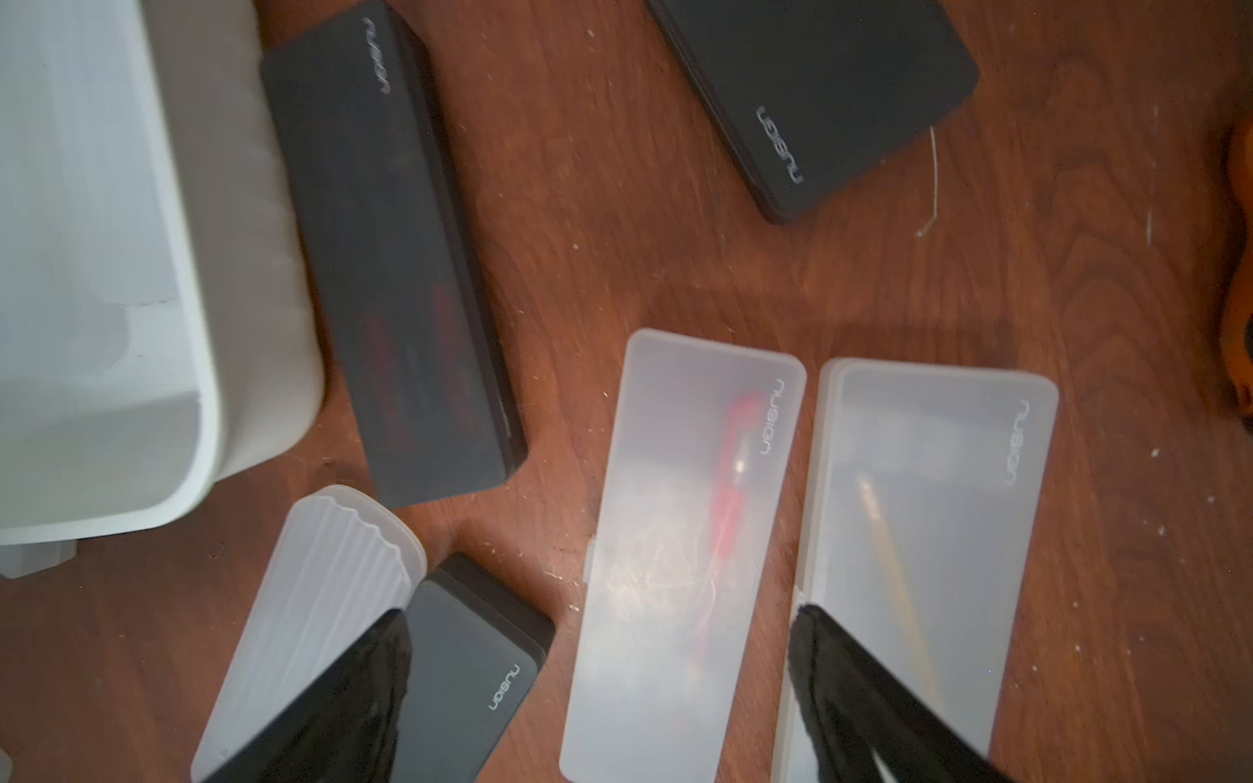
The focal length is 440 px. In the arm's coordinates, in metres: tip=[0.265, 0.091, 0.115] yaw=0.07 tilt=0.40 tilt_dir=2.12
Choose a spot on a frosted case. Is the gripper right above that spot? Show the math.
Frosted case: at (707, 398)
Where the gripper would land: (649, 486)
Offset right in the picture ≈ 0.023 m
Offset up in the picture ≈ 0.038 m
Picture right, in the arm's axes = (cos(yaw), sin(yaw)) = (cos(0.07), sin(0.07)) = (0.998, 0.070)
Picture up, in the arm's axes = (-sin(yaw), cos(yaw)) = (-0.070, 0.998)
Move = offset right * picture right + offset up * picture up = 0.023 * (0.998, 0.070) + 0.038 * (-0.070, 0.998) = (0.020, 0.040) m
Goal = tip + move = (0.265, 0.091) + (0.020, 0.040) = (0.285, 0.131) m
Distance to move = sqrt(0.020^2 + 0.040^2) = 0.045 m
Lined up (within 0.02 m)? 0.045 >= 0.02, so no
